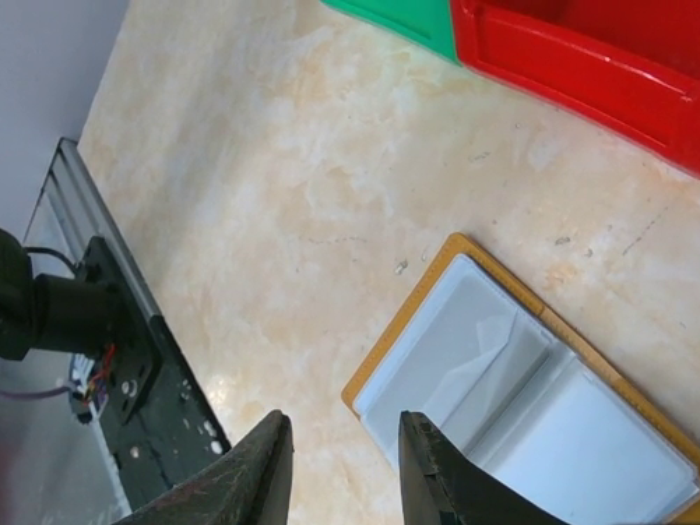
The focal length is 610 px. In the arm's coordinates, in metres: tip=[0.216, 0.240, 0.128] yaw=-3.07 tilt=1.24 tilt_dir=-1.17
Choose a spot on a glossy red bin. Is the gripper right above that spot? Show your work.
Glossy red bin: pixel (661, 84)
Spot straight below the gripper: (552, 444)
Error right in the image ≈ 0.064 m
Error up in the image ≈ 0.100 m
Image right, in the arm's axes = (cos(yaw), sin(yaw)) = (cos(-3.07), sin(-3.07)) = (-0.997, -0.072)
Image up, in the arm's axes = (-sin(yaw), cos(yaw)) = (0.072, -0.997)
Move = error right × image right + error up × image up = 0.064 × (-0.997, -0.072) + 0.100 × (0.072, -0.997) = (-0.057, -0.104) m
Target = tip + move = (0.216, 0.240) + (-0.057, -0.104) = (0.159, 0.136) m
Distance to move = √((-0.057)² + (-0.104)²) = 0.119 m
Lined up (within 0.02 m)? 0.119 ≥ 0.02, so no
